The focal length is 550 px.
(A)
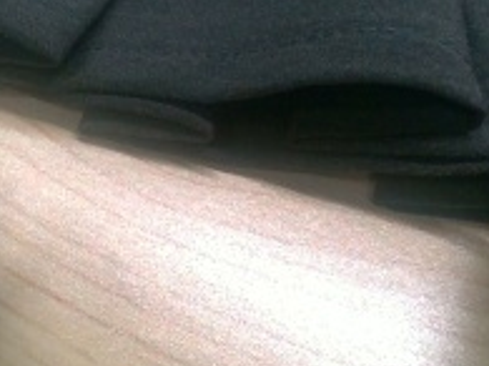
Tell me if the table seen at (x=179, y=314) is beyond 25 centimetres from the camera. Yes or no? no
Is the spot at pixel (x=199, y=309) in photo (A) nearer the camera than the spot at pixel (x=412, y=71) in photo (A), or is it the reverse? the spot at pixel (x=412, y=71) in photo (A)
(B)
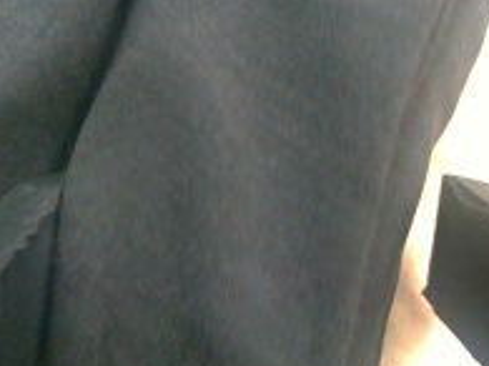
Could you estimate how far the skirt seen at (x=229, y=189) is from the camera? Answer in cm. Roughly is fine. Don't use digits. eleven centimetres
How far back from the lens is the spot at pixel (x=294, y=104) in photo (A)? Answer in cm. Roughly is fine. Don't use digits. ten centimetres
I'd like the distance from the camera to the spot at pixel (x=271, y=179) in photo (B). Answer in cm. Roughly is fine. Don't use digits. twelve centimetres
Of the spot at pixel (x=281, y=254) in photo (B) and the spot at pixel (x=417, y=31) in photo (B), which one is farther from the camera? the spot at pixel (x=417, y=31) in photo (B)
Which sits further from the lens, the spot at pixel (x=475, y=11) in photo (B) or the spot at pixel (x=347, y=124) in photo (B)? the spot at pixel (x=475, y=11) in photo (B)
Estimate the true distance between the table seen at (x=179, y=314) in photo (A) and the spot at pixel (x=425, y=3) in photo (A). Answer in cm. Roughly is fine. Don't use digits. seven centimetres
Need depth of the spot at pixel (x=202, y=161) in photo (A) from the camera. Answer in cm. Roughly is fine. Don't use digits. eleven centimetres
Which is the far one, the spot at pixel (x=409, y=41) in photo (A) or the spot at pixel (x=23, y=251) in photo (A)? the spot at pixel (x=23, y=251) in photo (A)
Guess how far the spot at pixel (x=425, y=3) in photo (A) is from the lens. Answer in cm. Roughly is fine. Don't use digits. nine centimetres
